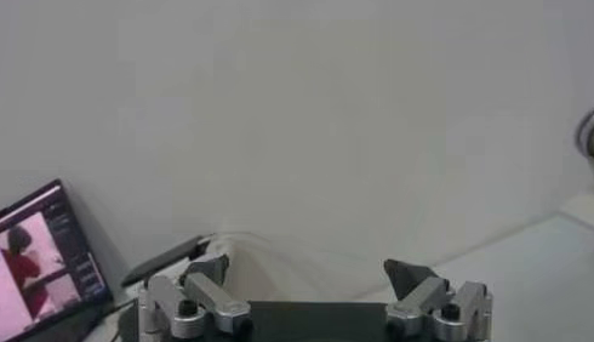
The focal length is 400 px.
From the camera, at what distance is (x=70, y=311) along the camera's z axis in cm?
74.3

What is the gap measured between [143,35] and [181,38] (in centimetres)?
6.5

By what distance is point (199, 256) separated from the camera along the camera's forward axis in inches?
26.89

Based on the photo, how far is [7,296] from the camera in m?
0.767

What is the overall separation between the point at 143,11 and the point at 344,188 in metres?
0.446

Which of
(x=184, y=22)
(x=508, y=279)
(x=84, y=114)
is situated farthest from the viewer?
(x=84, y=114)

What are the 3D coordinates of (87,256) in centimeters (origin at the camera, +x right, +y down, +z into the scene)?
(-38.7, 15.8, 73.1)

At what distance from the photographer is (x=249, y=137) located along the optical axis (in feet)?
2.242

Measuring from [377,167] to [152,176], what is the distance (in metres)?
0.401

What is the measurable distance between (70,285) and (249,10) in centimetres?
59.4

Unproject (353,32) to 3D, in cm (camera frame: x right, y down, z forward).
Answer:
(8.8, -21.7, 62.1)

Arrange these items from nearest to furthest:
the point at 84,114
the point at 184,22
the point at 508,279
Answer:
the point at 508,279
the point at 184,22
the point at 84,114

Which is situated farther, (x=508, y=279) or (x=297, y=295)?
(x=297, y=295)

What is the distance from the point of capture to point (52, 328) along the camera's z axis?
74.5 centimetres

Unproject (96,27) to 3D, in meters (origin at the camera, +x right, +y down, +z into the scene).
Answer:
(-0.338, -0.242, 0.661)

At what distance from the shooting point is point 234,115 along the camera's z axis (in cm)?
67.6

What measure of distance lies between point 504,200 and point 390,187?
0.621 ft

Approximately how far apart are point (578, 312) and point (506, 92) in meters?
0.325

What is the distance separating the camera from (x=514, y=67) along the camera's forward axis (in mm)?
610

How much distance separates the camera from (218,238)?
72.8cm

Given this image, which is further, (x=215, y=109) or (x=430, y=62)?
(x=215, y=109)

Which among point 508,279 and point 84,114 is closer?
point 508,279

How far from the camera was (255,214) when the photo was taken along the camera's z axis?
71.8 centimetres
